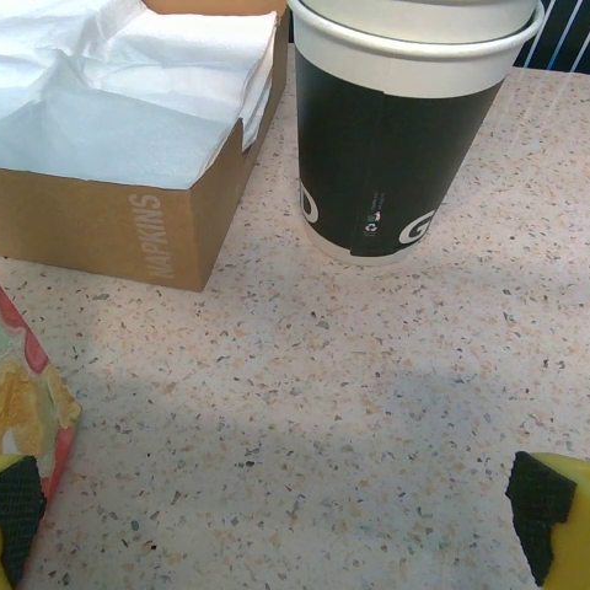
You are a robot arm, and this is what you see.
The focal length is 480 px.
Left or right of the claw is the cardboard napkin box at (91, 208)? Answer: left
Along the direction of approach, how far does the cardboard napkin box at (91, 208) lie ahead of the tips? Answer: around 12.2cm
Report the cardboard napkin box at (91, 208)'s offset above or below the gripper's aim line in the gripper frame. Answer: up by 1.9cm
